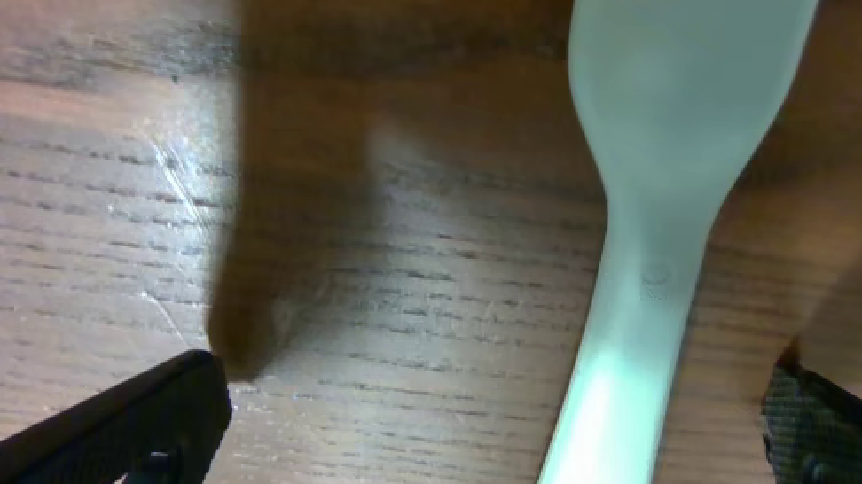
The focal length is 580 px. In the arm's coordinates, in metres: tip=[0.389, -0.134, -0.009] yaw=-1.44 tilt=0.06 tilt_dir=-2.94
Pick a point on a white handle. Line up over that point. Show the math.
White handle: pixel (596, 472)
Where the gripper would land: (490, 387)
Offset right in the image ≈ 0.019 m
Offset up in the image ≈ -0.017 m
Image right, in the arm's axes = (cos(yaw), sin(yaw)) = (cos(-1.44), sin(-1.44)) = (0.130, -0.991)
Image up, in the arm's axes = (-sin(yaw), cos(yaw)) = (0.991, 0.130)
Move = offset right * image right + offset up * image up = 0.019 * (0.130, -0.991) + (-0.017) * (0.991, 0.130) = (-0.014, -0.021) m
Goal = tip + move = (0.389, -0.134) + (-0.014, -0.021) = (0.375, -0.155) m
Length of the move = sqrt((-0.014)^2 + (-0.021)^2) = 0.025 m
Lined up before the move (within 0.02 m)? 0.025 >= 0.02, so no
